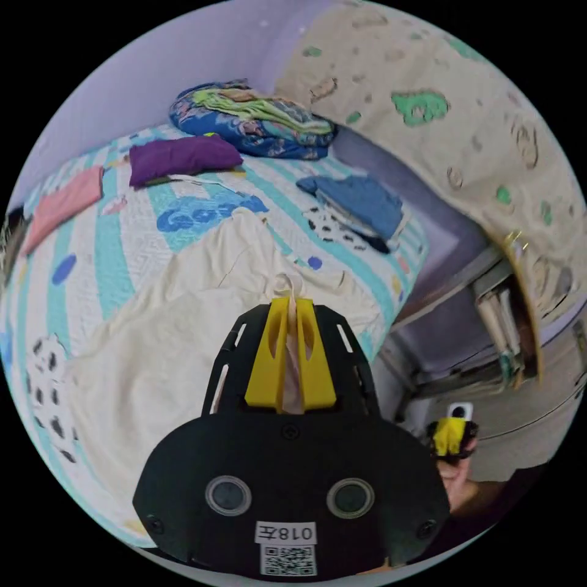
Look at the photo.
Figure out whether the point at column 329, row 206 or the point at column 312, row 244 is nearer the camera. the point at column 312, row 244
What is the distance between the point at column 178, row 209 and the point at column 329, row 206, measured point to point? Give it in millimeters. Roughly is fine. 539 millimeters
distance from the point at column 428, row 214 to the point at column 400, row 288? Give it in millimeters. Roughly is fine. 690 millimeters
